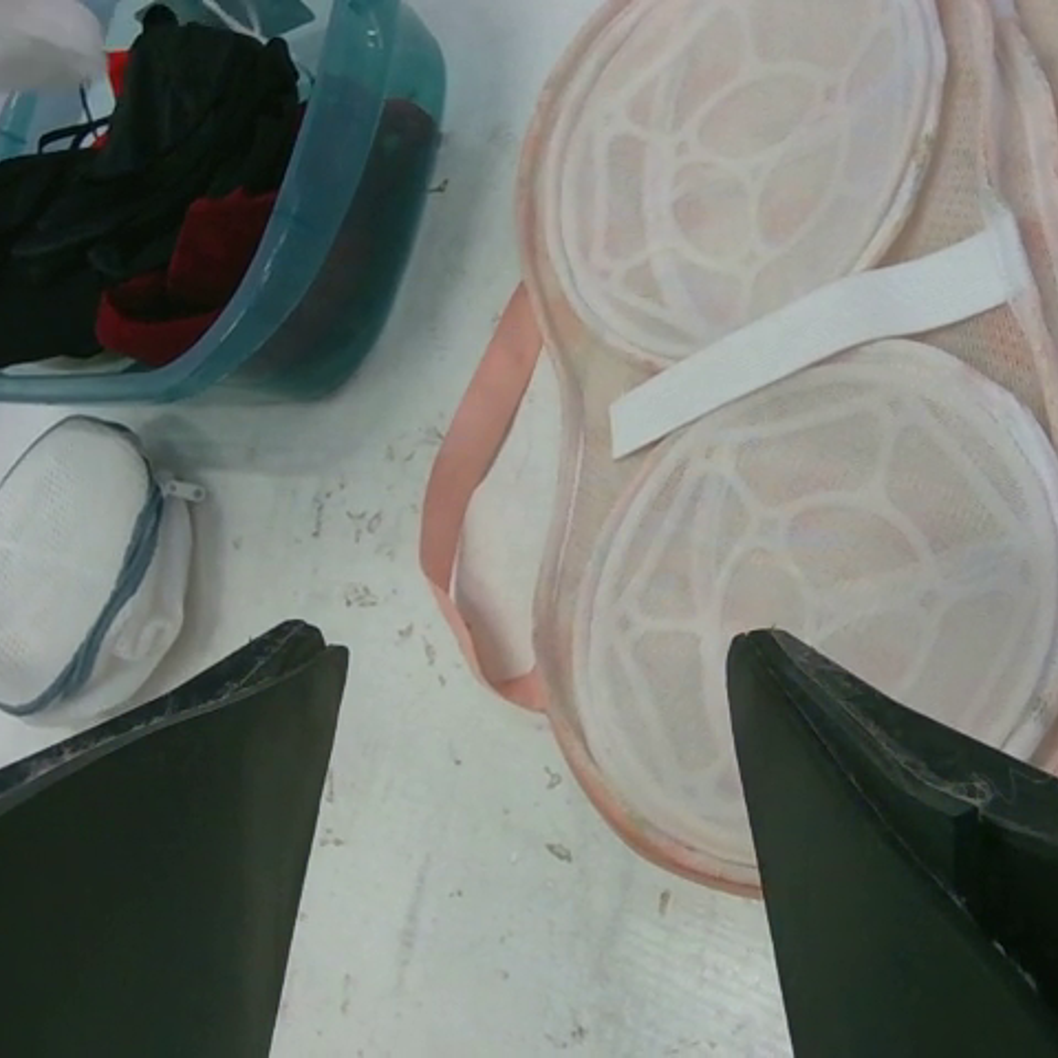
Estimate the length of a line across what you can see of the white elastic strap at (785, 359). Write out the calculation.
Real size ≈ 13.9 cm
Opposite edges: (613, 446), (1019, 242)
Size in pixels = √((1019 - 613)² + (446 - 242)²) = 454 px
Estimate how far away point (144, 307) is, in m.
0.413
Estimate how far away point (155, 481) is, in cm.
48.5
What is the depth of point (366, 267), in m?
0.432
